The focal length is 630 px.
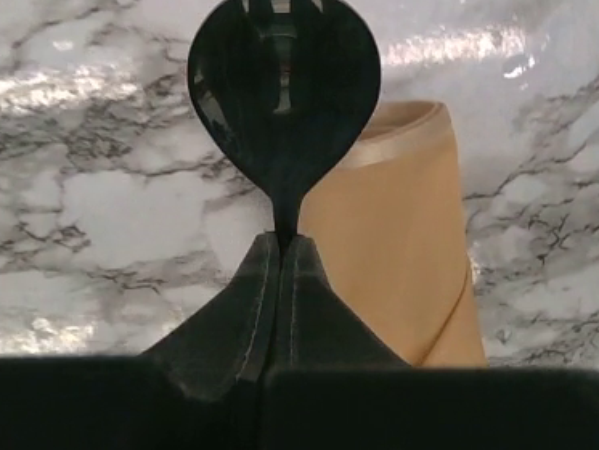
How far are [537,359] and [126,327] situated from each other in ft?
0.645

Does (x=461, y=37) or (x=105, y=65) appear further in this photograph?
(x=461, y=37)

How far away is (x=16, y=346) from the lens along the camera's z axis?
0.876 ft

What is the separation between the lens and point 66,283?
26.5 cm

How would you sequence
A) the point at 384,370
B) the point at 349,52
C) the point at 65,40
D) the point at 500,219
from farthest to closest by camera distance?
the point at 500,219 > the point at 65,40 > the point at 349,52 > the point at 384,370

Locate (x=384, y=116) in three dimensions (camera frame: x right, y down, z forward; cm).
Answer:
(3.7, -4.7, 27.0)

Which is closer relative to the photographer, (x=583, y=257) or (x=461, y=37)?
(x=461, y=37)

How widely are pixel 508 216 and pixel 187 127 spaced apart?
0.153 metres

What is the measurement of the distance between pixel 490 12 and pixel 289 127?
18.1 cm

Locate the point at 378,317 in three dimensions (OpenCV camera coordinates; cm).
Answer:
(3.3, 3.8, 26.7)

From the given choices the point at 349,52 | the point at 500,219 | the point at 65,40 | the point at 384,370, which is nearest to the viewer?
the point at 384,370

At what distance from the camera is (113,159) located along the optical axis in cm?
25.7

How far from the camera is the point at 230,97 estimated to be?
12.9 centimetres

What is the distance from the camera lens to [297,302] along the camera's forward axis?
0.103m

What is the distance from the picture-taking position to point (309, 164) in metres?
0.135

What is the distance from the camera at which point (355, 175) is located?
0.783 feet

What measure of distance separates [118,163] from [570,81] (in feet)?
0.679

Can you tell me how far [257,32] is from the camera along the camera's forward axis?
124 mm

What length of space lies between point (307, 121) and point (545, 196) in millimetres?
200

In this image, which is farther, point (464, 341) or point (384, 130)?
point (464, 341)

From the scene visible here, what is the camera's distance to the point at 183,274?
27.3 centimetres

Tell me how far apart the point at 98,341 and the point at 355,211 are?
0.123 m

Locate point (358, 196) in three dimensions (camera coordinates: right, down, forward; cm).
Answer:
(2.3, -1.1, 24.3)
